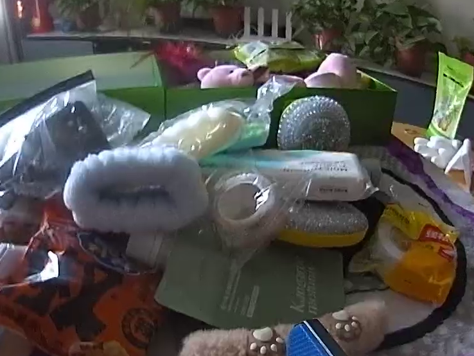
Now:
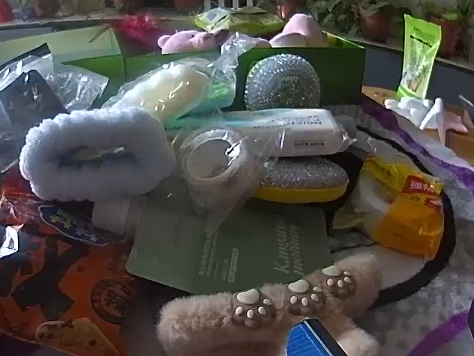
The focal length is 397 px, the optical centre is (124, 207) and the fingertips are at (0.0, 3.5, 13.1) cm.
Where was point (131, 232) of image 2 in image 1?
[161, 264]
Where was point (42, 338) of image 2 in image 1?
out of view
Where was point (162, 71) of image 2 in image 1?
[201, 111]
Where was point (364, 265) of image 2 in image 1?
[372, 311]
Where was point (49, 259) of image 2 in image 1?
[86, 285]
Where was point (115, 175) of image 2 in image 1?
[151, 211]
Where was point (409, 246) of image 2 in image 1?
[419, 293]
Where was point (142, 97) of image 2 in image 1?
[181, 136]
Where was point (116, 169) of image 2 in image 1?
[152, 206]
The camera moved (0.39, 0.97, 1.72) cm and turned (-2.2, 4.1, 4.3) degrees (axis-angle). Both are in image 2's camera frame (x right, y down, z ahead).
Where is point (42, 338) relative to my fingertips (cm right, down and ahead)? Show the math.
Same point in image 1: out of view, so can't triangulate
Estimated depth: about 15.8 cm
Right of the camera: about -3.5 cm
Down from the camera: about 5.5 cm
Offset = (right, down, depth) - fingertips = (-3.5, 5.5, 15.8) - (0.0, 3.5, 13.1) = (-3.5, 2.0, 2.7) cm
Is that point where the fingertips would close? no
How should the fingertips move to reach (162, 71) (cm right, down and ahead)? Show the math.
Same point in image 1: (201, 111)
Lens distortion: too large to triangulate
Estimated depth: about 23.9 cm
Right of the camera: about 2.4 cm
Down from the camera: about -8.6 cm
Offset = (right, down, depth) - fingertips = (2.4, -8.6, 23.9) - (0.0, 3.5, 13.1) = (2.4, -12.1, 10.8) cm
Is that point where the fingertips would close? no
